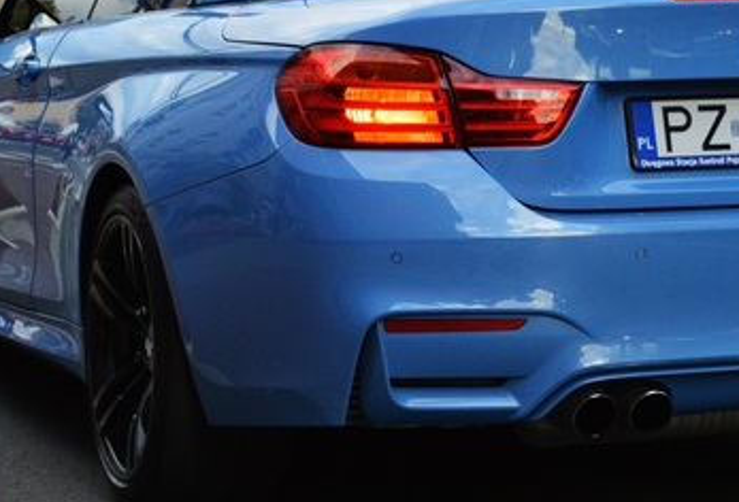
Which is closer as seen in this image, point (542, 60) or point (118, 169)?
point (542, 60)

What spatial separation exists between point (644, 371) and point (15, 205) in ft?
7.58

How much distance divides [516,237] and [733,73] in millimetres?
565

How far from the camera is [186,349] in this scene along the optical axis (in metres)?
5.27

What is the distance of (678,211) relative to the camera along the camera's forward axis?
191 inches

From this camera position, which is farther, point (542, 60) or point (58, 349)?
point (58, 349)

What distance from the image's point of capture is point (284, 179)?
16.0 ft

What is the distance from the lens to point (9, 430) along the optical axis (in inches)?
269

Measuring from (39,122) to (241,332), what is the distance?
1481 mm

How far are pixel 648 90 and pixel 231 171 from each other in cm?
84

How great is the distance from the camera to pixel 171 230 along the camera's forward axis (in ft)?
17.3

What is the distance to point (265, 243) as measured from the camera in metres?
4.93

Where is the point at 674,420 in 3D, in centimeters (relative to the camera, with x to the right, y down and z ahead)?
(60, 33, 498)

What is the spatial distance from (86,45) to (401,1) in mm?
1349

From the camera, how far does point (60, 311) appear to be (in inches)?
245

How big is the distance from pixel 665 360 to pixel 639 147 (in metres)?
0.42

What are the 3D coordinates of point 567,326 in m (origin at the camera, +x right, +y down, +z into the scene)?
(0.37, 0.14, 4.76)

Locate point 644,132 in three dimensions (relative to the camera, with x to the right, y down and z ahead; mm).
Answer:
(529, -228, 4888)

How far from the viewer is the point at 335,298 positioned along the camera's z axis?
477cm

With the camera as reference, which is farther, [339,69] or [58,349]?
[58,349]

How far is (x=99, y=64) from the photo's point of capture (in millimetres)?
5957
